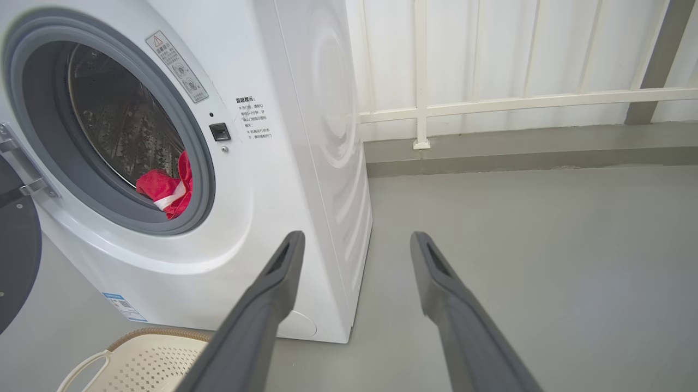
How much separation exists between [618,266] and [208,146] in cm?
86.4

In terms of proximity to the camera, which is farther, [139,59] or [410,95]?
[410,95]

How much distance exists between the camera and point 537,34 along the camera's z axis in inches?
34.69

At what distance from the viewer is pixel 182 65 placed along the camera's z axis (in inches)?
11.67

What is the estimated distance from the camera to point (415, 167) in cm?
106.7

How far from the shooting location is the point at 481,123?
3.724 ft

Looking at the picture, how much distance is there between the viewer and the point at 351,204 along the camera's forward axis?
584 mm

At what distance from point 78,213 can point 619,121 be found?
1.703 m

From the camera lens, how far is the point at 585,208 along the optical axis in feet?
2.490

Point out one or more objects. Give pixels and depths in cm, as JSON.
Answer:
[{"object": "white railing", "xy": [491, 103], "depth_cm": 99.2}]

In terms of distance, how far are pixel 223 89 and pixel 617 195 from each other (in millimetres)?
1081

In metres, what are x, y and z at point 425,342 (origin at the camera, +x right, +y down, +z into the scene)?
(0.157, 0.292, 0.525)

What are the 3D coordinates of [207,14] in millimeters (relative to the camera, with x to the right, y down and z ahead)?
(-132, -173, 248)

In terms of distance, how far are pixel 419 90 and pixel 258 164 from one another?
855mm

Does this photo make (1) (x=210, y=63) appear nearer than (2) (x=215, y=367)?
No

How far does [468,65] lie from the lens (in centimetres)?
98.4

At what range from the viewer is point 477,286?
2.008 ft

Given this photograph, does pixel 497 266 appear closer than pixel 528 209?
Yes
